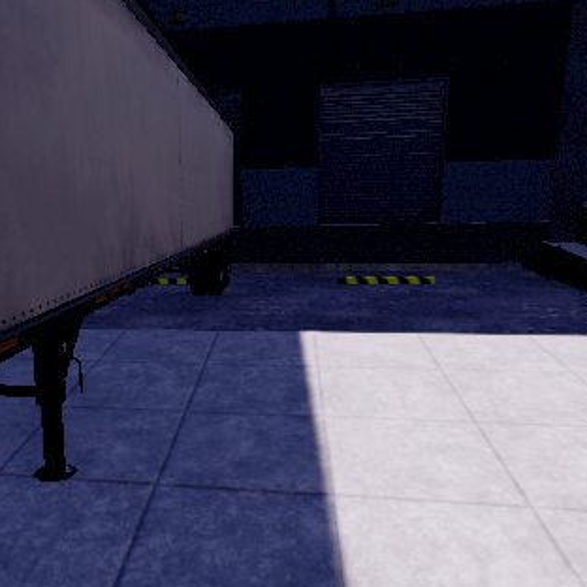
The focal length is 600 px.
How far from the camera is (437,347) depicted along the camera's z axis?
292 inches

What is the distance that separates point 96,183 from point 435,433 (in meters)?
3.42

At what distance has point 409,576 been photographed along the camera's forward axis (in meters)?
3.52

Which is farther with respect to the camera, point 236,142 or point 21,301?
point 236,142

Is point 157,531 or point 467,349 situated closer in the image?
point 157,531

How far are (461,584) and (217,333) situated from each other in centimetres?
478

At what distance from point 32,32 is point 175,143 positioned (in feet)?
14.7

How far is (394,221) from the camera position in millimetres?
16342

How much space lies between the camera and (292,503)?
4129 millimetres

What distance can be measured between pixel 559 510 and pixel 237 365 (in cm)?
336

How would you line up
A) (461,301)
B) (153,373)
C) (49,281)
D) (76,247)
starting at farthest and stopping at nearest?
(461,301)
(153,373)
(76,247)
(49,281)

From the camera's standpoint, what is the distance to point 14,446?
4.65 m

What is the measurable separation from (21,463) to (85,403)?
3.83 feet

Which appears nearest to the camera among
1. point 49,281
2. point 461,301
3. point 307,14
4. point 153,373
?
point 49,281

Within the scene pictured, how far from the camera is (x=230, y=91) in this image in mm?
15238

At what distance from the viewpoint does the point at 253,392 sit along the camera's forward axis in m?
5.94

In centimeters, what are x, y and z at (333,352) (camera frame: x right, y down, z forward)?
(40, 69, 714)

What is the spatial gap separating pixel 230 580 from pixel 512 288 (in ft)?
40.1

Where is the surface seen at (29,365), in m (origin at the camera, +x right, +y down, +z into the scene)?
(-3.04, 0.84, 6.44)

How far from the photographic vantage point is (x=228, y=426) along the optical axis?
520 cm

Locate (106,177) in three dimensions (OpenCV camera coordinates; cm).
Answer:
(-157, -96, 480)

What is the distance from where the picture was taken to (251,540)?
12.2 feet
